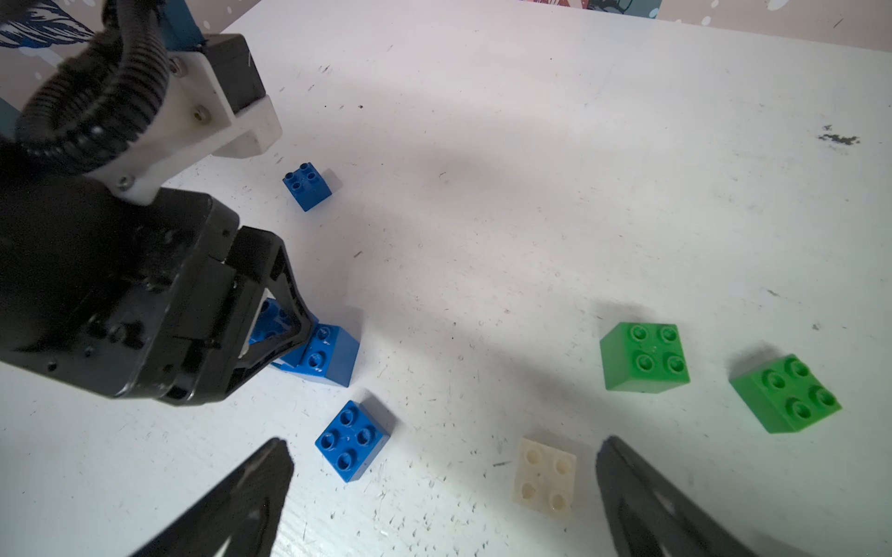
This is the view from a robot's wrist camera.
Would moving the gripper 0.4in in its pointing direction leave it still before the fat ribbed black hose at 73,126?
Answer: Yes.
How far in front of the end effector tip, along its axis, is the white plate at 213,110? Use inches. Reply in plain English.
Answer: 3.7in forward.
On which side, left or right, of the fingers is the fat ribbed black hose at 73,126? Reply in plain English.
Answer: Should be left.
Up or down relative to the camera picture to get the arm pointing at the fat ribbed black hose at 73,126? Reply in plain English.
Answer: Up, toward the fat ribbed black hose at 73,126.
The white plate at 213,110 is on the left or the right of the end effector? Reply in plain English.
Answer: Should be left.
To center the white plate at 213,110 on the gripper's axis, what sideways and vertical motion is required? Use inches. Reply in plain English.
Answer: Move the gripper 4.1in left and 3.4in up.
